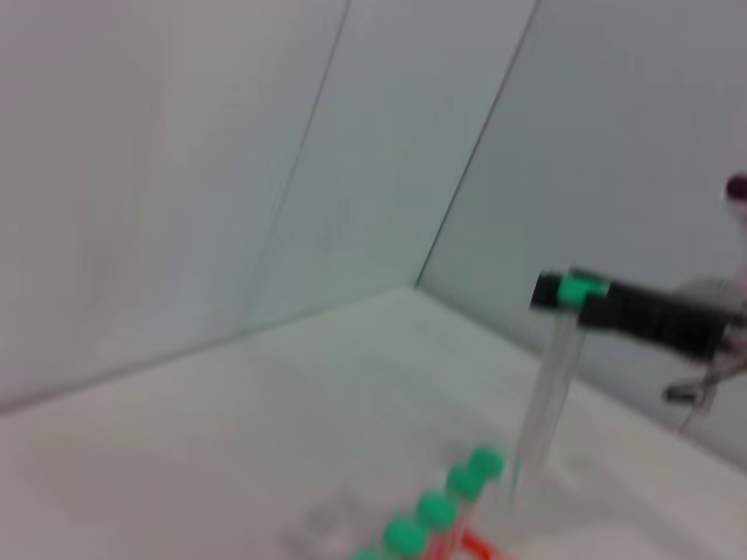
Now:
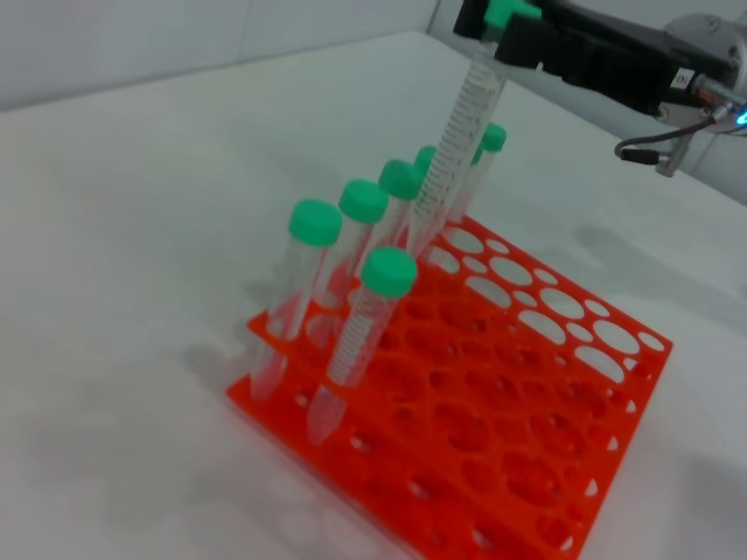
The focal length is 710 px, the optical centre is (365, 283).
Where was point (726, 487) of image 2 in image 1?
out of view
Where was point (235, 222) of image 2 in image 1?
[226, 543]
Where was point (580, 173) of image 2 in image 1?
[571, 446]
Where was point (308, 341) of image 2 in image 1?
out of view
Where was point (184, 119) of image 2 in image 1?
[183, 413]
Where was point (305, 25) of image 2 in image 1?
[304, 298]
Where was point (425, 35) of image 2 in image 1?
[414, 288]
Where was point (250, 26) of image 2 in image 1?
[252, 307]
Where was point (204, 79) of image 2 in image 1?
[205, 362]
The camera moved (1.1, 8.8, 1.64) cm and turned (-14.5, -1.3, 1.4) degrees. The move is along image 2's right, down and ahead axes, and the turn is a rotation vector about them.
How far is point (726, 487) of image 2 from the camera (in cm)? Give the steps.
Same point in image 1: out of view, so can't triangulate
Estimated depth ≈ 42.4 cm
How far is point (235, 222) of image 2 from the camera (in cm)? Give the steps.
Same point in image 1: (226, 543)
Lens distortion: small
With the camera's turn undone = (226, 543) rotated by (14.5, 1.3, -1.4) degrees = (254, 355)
Parallax in y = 355 - 222 = 133 px
Pixels from centre = 355 - 283 = 72 px
Depth = (focal length * move down - pixels from centre * move ahead) / parallax = (710 * 8.8 - 72 * 1.64) / 133 = (6248 - 118.08) / 133 = 6129.92 / 133 = 46.1 cm
